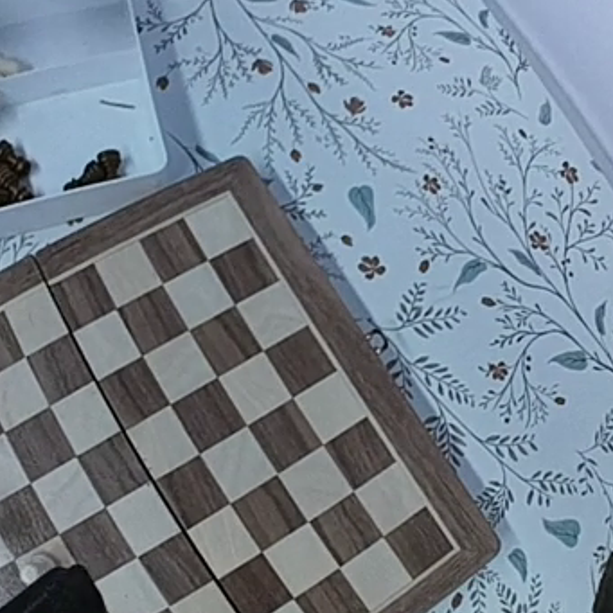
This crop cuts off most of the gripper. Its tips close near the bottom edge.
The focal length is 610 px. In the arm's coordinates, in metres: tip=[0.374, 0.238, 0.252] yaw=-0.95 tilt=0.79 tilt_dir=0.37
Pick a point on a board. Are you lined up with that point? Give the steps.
Board: at (193, 428)
Going straight down, the gripper lands at: (241, 524)
Gap right in the picture ≈ -0.026 m
Gap up in the picture ≈ 0.049 m
Picture right, in the arm's axes = (cos(yaw), sin(yaw)) = (cos(-0.95), sin(-0.95)) = (0.582, -0.813)
Picture up, in the arm's axes = (-sin(yaw), cos(yaw)) = (0.813, 0.582)
Move = gap right × picture right + gap up × picture up = -0.026 × (0.582, -0.813) + 0.049 × (0.813, 0.582) = (0.025, 0.050) m
Goal = tip + move = (0.374, 0.238) + (0.025, 0.050) = (0.399, 0.288) m
Distance to move = √(0.025² + 0.050²) = 0.056 m
Lined up (within 0.02 m)? 0.056 ≥ 0.02, so no
